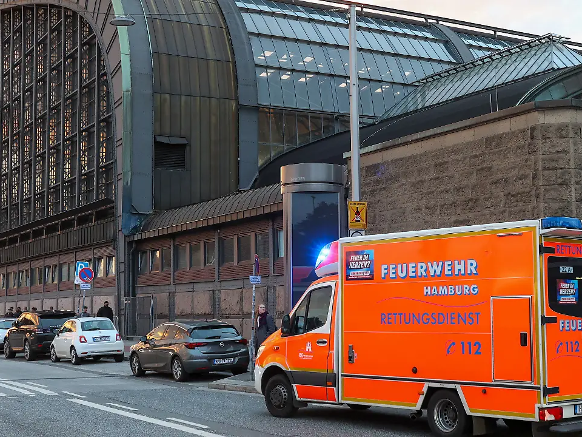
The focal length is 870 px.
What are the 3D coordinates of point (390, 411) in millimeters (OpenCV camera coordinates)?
(1803, 3478, 15605)

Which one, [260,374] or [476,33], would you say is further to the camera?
[476,33]

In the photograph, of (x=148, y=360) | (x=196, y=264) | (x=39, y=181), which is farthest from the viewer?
(x=39, y=181)

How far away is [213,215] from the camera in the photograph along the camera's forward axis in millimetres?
36673

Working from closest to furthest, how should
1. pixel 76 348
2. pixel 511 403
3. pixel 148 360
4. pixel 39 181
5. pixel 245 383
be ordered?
pixel 511 403
pixel 245 383
pixel 148 360
pixel 76 348
pixel 39 181

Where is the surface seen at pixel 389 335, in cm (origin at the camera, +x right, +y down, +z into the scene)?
(148, 176, 1298)

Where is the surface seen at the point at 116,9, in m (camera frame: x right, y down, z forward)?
(-9.06, -10.86, 45.21)

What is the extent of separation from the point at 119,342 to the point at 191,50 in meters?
19.8

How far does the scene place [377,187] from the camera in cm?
2514

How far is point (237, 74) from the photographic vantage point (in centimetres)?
4557

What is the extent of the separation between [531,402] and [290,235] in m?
18.6

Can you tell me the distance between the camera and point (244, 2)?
51.0 meters

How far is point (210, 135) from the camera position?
147 feet

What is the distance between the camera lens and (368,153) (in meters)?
25.7

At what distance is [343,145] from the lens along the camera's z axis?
4192 centimetres

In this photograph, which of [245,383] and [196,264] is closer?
[245,383]

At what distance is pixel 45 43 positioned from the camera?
58.8 metres

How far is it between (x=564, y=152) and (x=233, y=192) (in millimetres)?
25507

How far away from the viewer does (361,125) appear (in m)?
45.4

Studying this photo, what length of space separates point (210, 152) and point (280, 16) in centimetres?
1106

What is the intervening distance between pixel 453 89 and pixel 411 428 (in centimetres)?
2567

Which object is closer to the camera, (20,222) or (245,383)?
(245,383)

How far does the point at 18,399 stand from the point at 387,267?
891 centimetres
